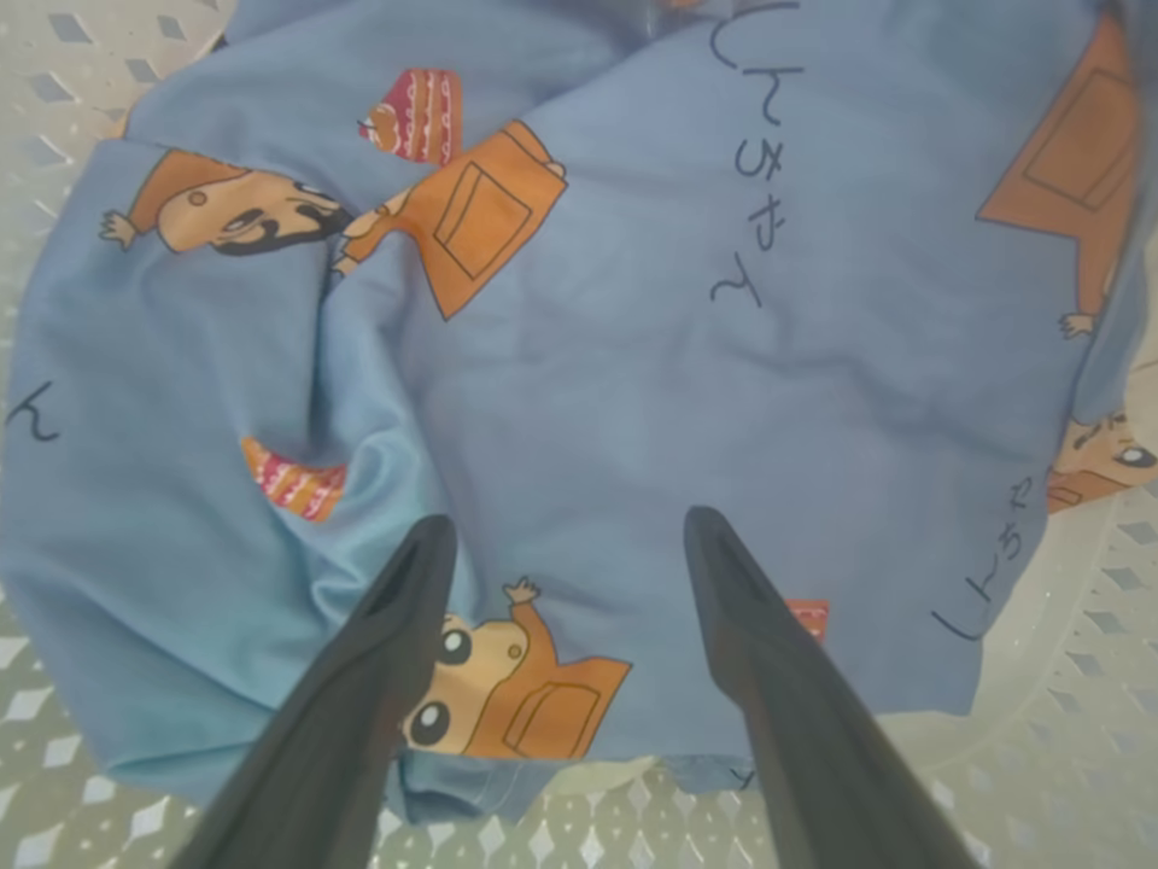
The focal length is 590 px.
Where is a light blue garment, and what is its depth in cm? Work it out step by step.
Pixel: (837, 400)
Edge pixels: (10, 400), (1120, 400)
Span in the image = 1120 − 10 = 1110 px
Physical span ≈ 22.2 cm
Distance = focal length × physical span ÷ span in the image = 590 × 22.2 ÷ 1110 = 11.8 cm
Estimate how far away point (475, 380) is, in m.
0.118
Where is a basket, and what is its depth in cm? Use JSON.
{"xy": [1153, 750], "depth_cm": 12.1}
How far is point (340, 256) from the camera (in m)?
0.116
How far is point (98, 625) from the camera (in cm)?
10.7
